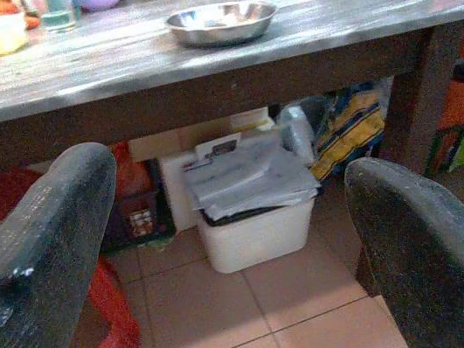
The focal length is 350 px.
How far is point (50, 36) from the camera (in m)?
0.64
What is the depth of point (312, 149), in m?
1.06
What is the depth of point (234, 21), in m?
0.52
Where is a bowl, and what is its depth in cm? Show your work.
Location: (235, 29)
Opposite edges: (170, 30), (271, 19)
Span in pixels = √((271 − 170)² + (30 − 19)²) = 102 px
Real span ≈ 12.9 cm
Distance from the camera = focal length × real span / span in pixels = 350 × 12.9 / 102 = 44.3 cm
